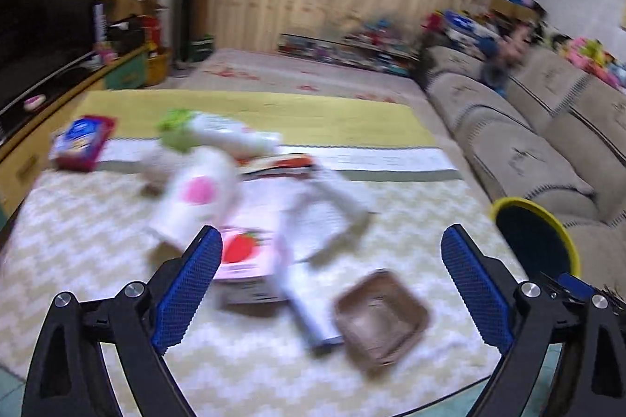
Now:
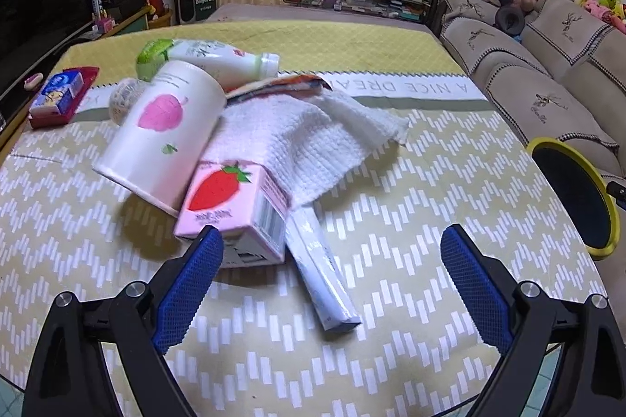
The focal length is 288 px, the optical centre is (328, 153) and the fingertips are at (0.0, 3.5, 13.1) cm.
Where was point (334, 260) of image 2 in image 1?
[321, 300]
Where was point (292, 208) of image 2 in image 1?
[291, 263]
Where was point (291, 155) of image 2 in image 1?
[291, 224]
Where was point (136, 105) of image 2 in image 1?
[176, 182]
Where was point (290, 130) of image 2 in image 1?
[291, 207]
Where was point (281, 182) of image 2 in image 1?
[284, 245]
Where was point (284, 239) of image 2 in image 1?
[284, 284]
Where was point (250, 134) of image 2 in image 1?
[261, 209]
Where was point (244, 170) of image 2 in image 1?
[259, 236]
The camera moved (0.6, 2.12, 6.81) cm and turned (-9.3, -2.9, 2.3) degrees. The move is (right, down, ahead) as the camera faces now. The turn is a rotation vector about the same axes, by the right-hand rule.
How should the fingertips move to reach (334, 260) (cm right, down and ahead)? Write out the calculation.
In image 1: (321, 300)
Lens distortion: too large to triangulate
Estimated depth ≈ 15.1 cm
Right of the camera ≈ 0.4 cm
Down from the camera ≈ 5.9 cm
Offset = (right, down, depth) - fingertips = (0.4, 5.9, 15.1) - (0.0, 3.5, 13.1) = (0.4, 2.4, 2.0) cm
Would the fingertips close on that exact spot? no
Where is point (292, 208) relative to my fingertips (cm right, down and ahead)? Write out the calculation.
In image 1: (291, 263)
Lens distortion: too large to triangulate
Estimated depth ≈ 16.7 cm
Right of the camera = (x - centre x) × depth / focal length = (292 - 328) × 16.7 / 288 = -2.1 cm
Down from the camera = (y - centre y) × depth / focal length = (208 - 153) × 16.7 / 288 = 3.2 cm
Offset = (right, down, depth) - fingertips = (-2.1, 3.2, 16.7) - (0.0, 3.5, 13.1) = (-2.1, -0.3, 3.6) cm
Would the fingertips close on that exact spot? no
